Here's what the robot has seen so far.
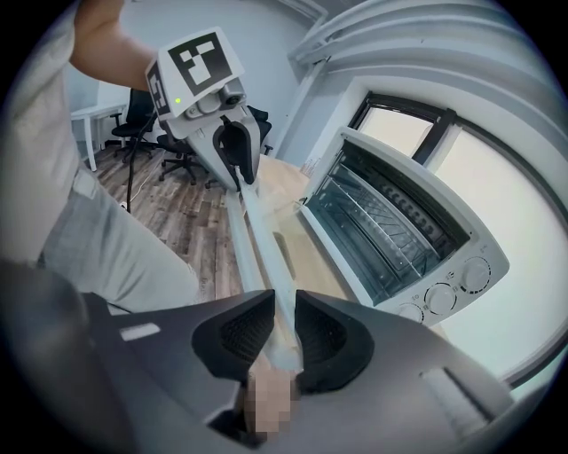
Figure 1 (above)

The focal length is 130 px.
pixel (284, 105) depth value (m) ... 1.583
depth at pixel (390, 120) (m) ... 0.861
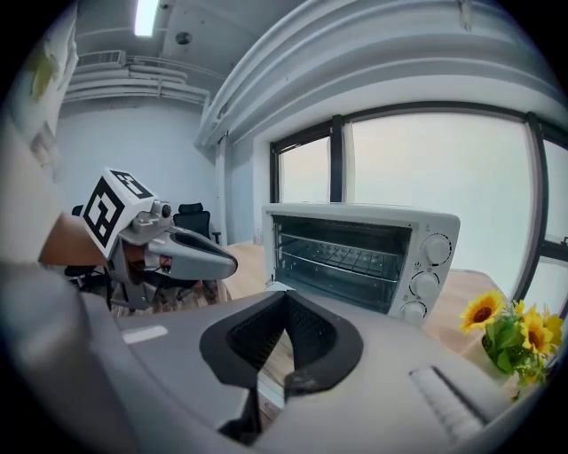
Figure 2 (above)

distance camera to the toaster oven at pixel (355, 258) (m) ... 0.457
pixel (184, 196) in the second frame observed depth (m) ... 1.757
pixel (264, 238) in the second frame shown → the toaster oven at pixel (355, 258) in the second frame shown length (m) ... 0.340
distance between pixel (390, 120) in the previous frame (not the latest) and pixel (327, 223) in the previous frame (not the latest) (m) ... 1.386
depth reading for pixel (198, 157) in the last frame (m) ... 1.829
